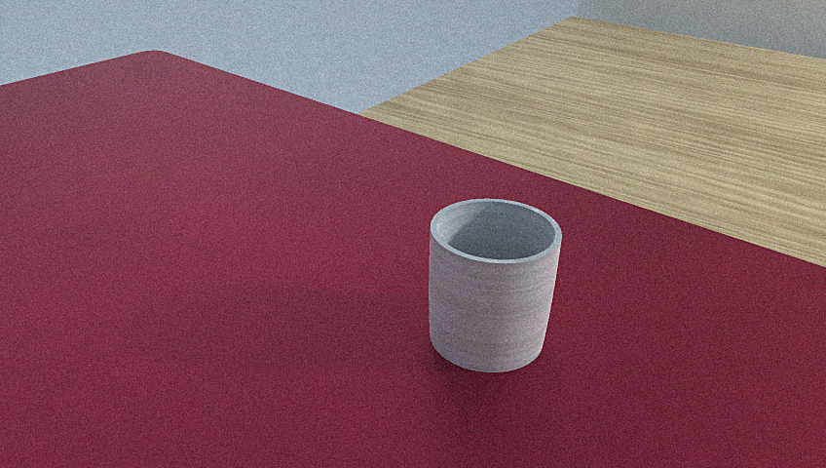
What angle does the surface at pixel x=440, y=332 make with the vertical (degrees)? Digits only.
3

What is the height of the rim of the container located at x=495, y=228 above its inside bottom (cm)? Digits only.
4.2

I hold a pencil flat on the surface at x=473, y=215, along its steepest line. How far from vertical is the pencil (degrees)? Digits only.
0

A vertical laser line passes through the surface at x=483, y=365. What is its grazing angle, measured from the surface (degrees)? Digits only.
4

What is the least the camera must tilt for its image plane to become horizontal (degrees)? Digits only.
60

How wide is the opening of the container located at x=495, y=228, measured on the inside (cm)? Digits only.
3.9

